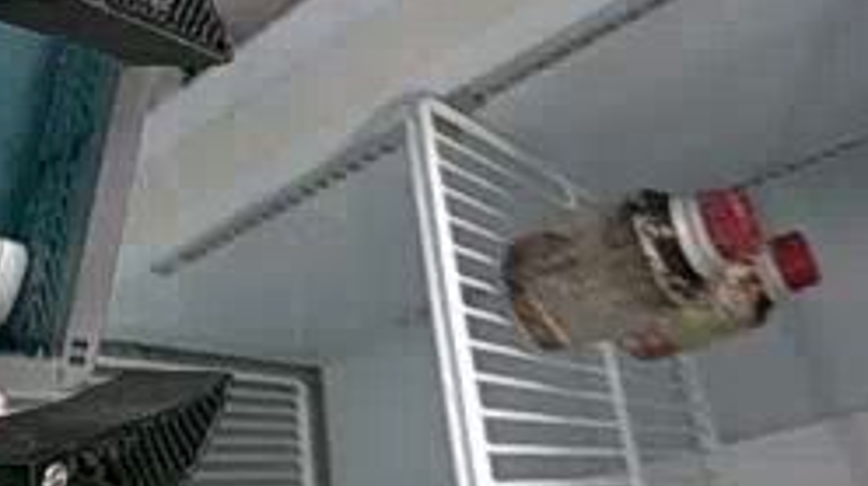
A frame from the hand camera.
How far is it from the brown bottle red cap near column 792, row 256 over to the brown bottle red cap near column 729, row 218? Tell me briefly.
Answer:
Roughly 134 mm.
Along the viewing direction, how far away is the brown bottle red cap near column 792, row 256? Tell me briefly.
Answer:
Roughly 467 mm.
